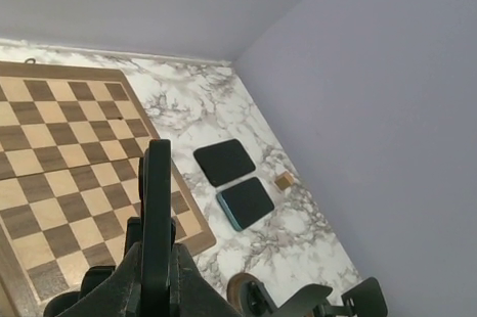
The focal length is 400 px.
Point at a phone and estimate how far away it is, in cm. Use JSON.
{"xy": [245, 202], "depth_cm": 67.0}
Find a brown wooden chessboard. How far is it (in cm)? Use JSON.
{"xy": [36, 146], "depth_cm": 41.7}
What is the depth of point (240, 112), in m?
0.843
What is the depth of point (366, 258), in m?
0.879
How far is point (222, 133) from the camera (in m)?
0.750
